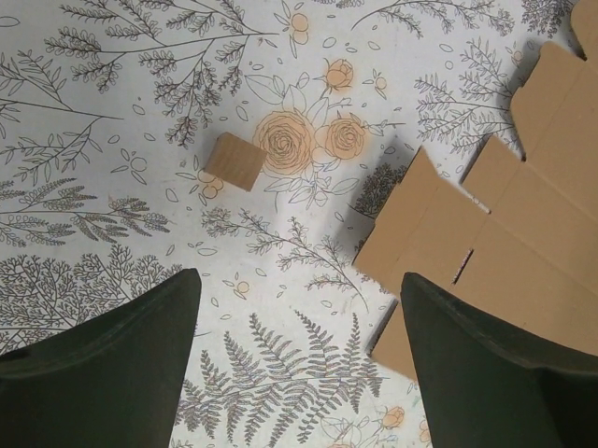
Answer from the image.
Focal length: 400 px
Of two statements, 'the cardboard at pixel (549, 260) is left of the centre' and 'the cardboard at pixel (549, 260) is right of the centre', which is true, the first or the second?
Answer: the second
Should a planner that only sees the right half of the picture be able to grasp the cardboard at pixel (549, 260)?
Answer: yes
